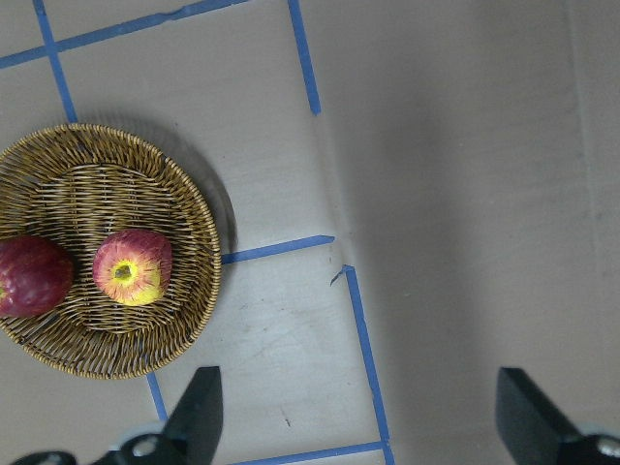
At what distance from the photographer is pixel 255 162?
17.51 inches

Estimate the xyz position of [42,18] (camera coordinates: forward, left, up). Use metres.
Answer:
(0.426, 0.262, 0.202)

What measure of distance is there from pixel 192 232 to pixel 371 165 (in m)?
0.19

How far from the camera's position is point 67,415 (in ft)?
1.70

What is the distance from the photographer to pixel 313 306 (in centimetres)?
47.4

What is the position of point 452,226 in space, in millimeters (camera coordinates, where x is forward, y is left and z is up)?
(447, -133, 6)

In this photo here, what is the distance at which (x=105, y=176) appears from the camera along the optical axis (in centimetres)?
45.0

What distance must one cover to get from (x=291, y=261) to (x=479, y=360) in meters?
0.22

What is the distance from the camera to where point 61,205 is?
1.505 ft

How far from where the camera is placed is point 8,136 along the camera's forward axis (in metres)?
0.45

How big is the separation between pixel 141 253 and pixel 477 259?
31.9 centimetres

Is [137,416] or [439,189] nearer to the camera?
[439,189]

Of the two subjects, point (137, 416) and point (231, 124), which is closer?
point (231, 124)

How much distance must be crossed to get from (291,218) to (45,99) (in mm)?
268

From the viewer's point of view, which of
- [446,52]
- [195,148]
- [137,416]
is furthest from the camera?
[137,416]

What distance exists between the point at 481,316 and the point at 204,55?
37.5cm

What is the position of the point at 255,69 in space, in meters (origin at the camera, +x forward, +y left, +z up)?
(0.426, 0.059, 0.154)

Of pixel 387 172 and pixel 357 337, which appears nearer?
pixel 387 172

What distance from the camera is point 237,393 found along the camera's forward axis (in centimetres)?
50.0

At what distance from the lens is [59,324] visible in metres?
0.48

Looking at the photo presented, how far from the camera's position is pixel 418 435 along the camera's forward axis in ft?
1.63

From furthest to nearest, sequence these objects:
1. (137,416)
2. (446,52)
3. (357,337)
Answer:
1. (137,416)
2. (357,337)
3. (446,52)

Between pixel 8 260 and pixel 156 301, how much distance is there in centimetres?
13.8
